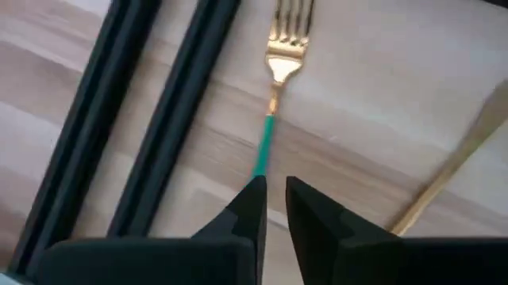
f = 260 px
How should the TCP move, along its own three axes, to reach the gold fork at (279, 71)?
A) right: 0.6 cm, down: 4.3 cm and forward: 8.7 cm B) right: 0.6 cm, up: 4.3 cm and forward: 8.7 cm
B
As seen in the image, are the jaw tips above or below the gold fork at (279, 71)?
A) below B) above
A
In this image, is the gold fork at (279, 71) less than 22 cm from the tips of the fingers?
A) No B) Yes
B
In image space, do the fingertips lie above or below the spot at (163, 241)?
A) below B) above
B
